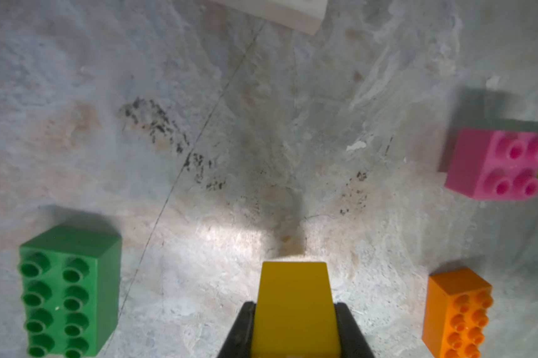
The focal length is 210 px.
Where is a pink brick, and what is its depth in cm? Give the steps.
Location: (498, 160)
Edge pixels: (499, 200), (503, 131)
Apparent span = √((503 − 499)² + (200 − 131)²) = 69 px
Real span ≈ 3.3 cm
Distance = focal length × real span / apparent span = 210 × 3.3 / 69 = 10.0 cm
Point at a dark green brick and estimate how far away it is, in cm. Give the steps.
Location: (69, 268)
Edge pixels: (65, 356), (71, 227)
Apparent span = √((71 − 65)² + (356 − 227)²) = 129 px
Real span ≈ 6.7 cm
Distance = focal length × real span / apparent span = 210 × 6.7 / 129 = 10.9 cm
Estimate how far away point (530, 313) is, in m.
0.188
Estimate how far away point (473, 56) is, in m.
0.115
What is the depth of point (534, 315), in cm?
19.0
